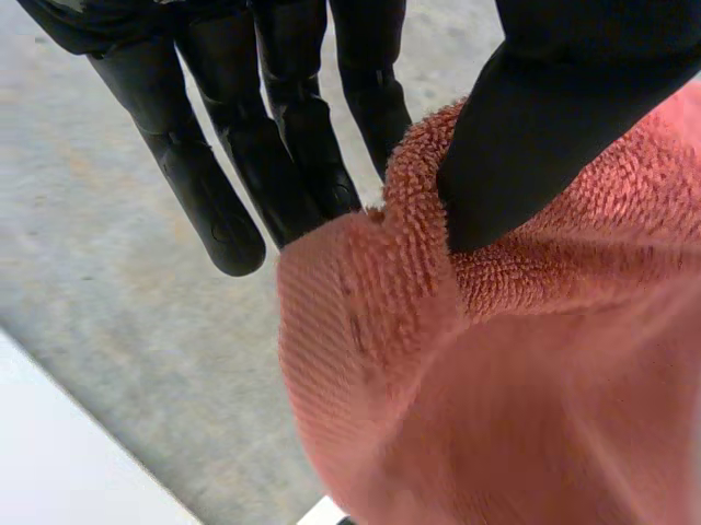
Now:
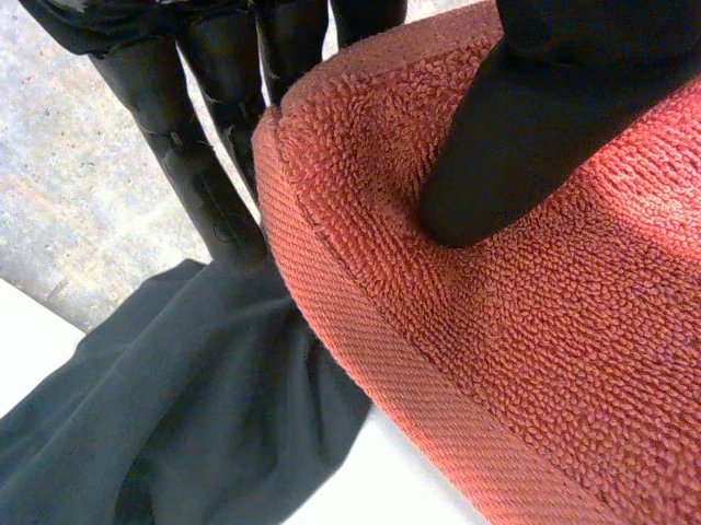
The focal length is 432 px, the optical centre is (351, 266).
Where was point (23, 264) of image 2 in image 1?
[178, 472]
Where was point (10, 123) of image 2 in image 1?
[192, 365]
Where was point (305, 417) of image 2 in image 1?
out of view
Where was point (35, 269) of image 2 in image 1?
[186, 476]
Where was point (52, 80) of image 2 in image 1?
[226, 335]
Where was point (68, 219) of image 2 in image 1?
[218, 436]
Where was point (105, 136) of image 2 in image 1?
[255, 372]
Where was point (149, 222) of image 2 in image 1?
[278, 438]
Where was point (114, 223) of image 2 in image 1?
[251, 439]
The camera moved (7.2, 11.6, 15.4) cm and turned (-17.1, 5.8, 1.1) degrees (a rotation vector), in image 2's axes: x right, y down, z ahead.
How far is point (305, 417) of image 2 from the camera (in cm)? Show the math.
In image 1: out of view, so can't triangulate
Depth by eye ≈ 19.1 cm
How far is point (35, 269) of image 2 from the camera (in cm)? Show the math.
In image 1: (186, 476)
Lens distortion: small
Corrected for the turn = (186, 476) rotated by (17.1, -5.8, -1.1) degrees = (155, 342)
Parallax in x = 155 - 35 = 120 px
Pixels from centre = 155 - 351 = -196 px
Depth = (focal length * move right - pixels from centre * move ahead) / parallax = (432 * 7.2 - (-196) * 15.4) / 120 = (3110.4 - (-3018.4)) / 120 = 6128.8 / 120 = 51.1 cm
